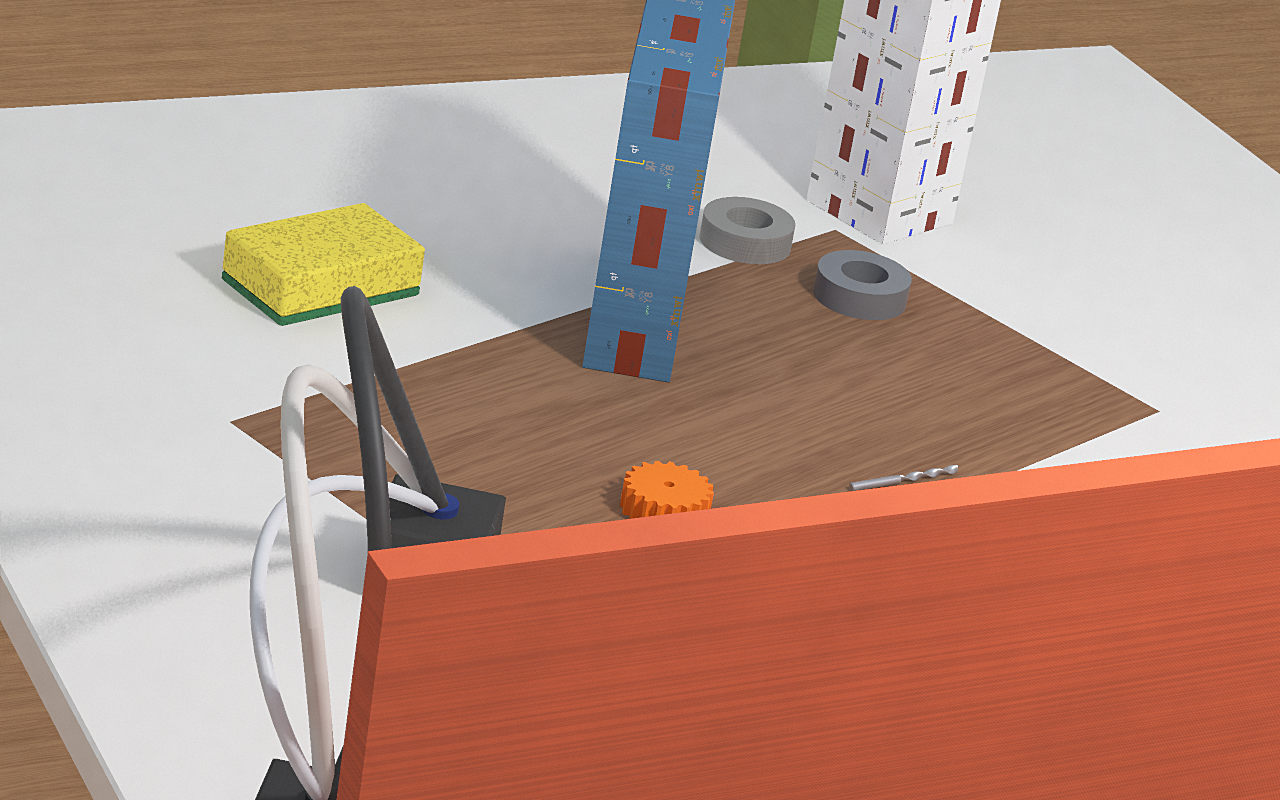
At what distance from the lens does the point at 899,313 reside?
2.156 m

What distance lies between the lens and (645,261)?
1.990m

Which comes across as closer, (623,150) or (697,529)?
(697,529)

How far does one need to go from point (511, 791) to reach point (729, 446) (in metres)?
0.691

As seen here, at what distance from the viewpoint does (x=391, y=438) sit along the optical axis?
1733mm

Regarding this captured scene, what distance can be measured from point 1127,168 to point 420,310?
624mm

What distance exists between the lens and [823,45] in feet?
11.524

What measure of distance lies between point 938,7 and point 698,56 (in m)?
0.252

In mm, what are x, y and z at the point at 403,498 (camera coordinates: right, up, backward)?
(-124, -52, -1727)

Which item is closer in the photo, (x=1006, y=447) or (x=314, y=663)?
(x=314, y=663)

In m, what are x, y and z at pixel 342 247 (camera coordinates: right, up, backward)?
(-0.185, 0.095, -2.048)

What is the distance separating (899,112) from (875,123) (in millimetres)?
25

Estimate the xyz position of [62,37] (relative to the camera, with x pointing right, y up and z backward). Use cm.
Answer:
(-68.7, 43.1, -390.8)

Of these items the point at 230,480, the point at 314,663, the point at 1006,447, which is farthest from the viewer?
the point at 1006,447

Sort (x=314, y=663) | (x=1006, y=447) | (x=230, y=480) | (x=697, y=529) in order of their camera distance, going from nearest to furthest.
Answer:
(x=697, y=529)
(x=314, y=663)
(x=230, y=480)
(x=1006, y=447)

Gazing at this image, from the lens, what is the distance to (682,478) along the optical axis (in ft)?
6.210

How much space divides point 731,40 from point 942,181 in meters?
1.971

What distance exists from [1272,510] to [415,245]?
78.6 centimetres

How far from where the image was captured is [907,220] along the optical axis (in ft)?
7.395

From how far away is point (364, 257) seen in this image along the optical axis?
80.35 inches

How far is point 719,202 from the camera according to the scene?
7.292 feet

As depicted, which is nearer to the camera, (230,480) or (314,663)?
(314,663)

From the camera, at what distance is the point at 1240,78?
4.349m
